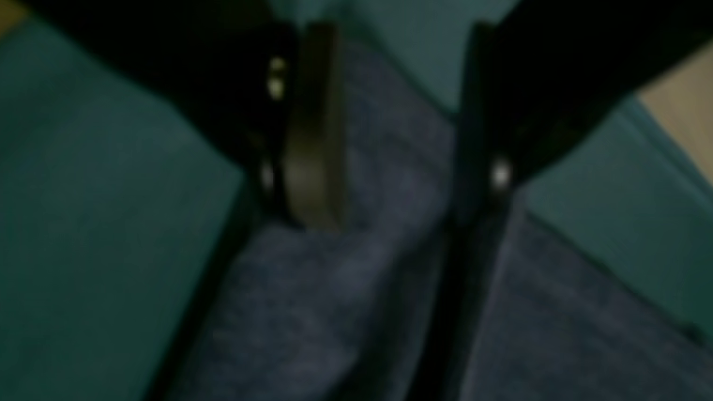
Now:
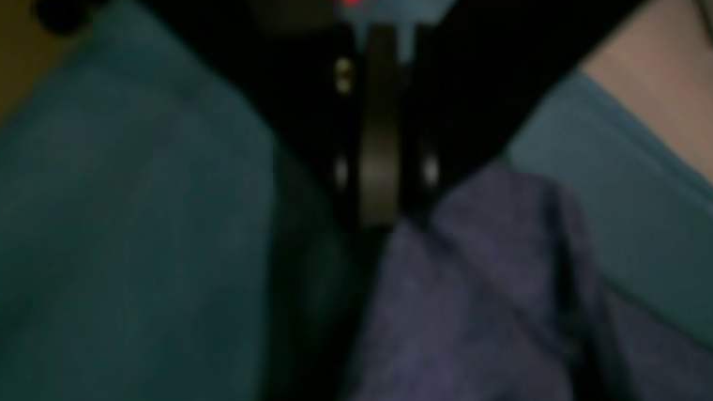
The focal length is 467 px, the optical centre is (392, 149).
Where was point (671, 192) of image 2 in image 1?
[645, 164]
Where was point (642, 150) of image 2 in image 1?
[627, 122]
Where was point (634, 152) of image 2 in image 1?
[618, 122]
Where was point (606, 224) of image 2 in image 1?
[566, 177]
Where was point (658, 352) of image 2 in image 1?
[578, 281]
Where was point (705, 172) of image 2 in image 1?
[691, 153]
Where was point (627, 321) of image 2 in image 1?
[556, 252]
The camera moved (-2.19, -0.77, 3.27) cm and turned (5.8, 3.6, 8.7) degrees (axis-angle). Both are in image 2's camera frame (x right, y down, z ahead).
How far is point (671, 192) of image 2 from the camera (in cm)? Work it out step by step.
Match in image 1: (645, 164)
Lens distortion: too large to triangulate
Depth ≈ 31.1 cm
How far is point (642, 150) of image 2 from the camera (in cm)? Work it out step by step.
Match in image 1: (627, 122)
Lens distortion: too large to triangulate
Depth ≈ 31.6 cm
